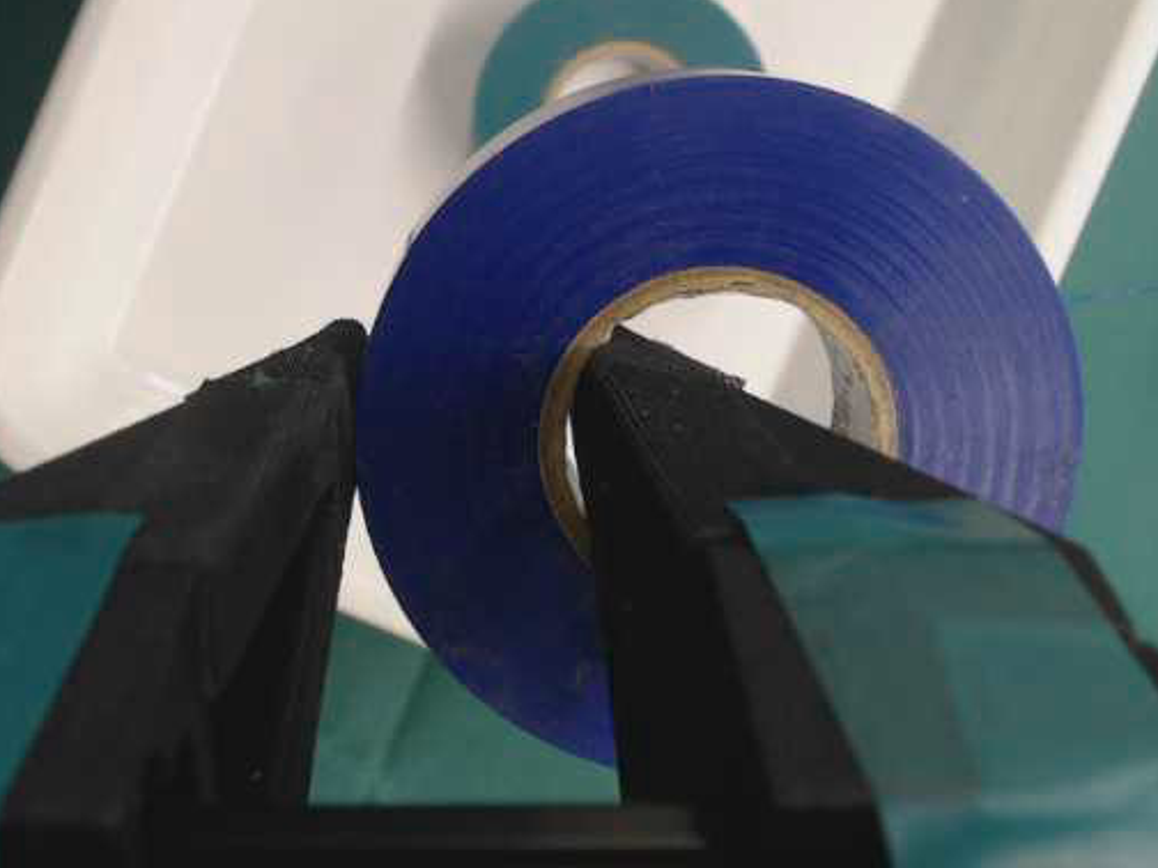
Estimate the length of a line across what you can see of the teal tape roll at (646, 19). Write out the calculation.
True size ≈ 5.9 cm
Edges: (480, 74), (722, 9)
Apparent size = √((722 - 480)² + (74 - 9)²) = 251 px
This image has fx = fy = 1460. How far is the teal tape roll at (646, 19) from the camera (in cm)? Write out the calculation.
Distance = focal length × true size / apparent size = 1460 × 5.9 / 251 = 34.3 cm
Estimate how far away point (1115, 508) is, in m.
0.367
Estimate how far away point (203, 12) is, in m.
0.356
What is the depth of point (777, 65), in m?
0.364
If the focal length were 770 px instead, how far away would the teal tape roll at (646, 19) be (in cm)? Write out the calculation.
Distance = focal length × true size / apparent size = 770 × 5.9 / 251 = 18.1 cm
